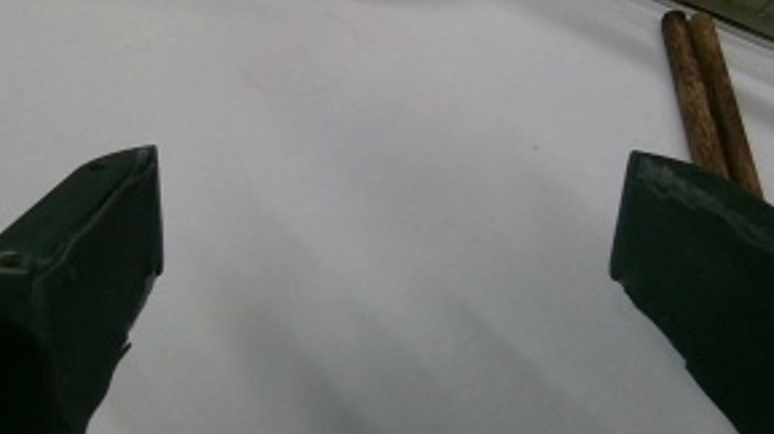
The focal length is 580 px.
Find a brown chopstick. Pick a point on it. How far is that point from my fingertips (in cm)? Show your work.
Where the fingertips would meet: at (375, 167), depth: about 11.2 cm
Brown chopstick: at (705, 95), depth: about 15.6 cm
Forward = object depth - fingertip depth = 15.6 - 11.2 = 4.4 cm
Right of the fingertips: about 9.3 cm
Down from the fingertips: about -1.7 cm
Total distance = sqrt(forward^2 + right^2 + down^2) = sqrt(4.4^2 + 9.3^2 + (-1.7)^2) = 10.4 cm
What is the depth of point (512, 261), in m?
0.134
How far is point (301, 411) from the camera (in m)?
0.118
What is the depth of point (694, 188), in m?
0.077
